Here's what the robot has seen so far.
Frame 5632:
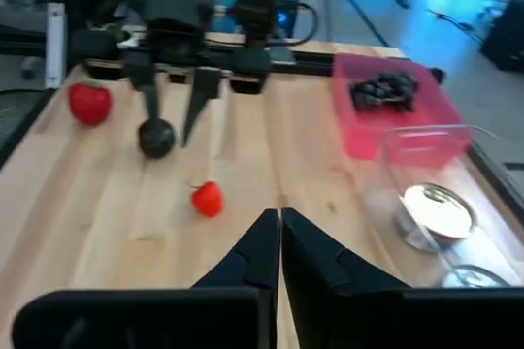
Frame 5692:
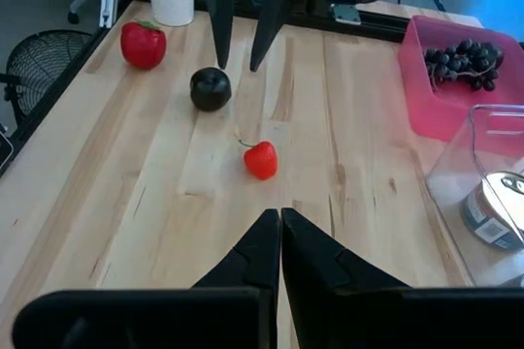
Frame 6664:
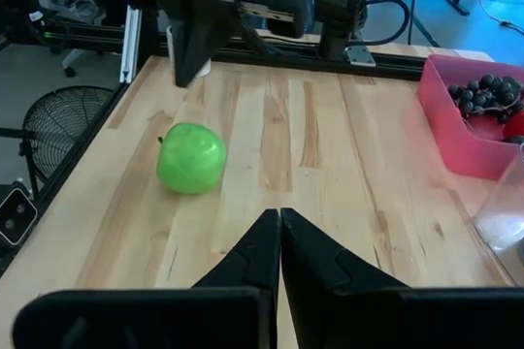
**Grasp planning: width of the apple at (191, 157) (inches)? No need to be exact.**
3 inches

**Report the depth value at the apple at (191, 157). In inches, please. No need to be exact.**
It's 13 inches away.

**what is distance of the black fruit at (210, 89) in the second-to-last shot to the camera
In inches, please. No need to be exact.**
Roughly 16 inches from the viewpoint.

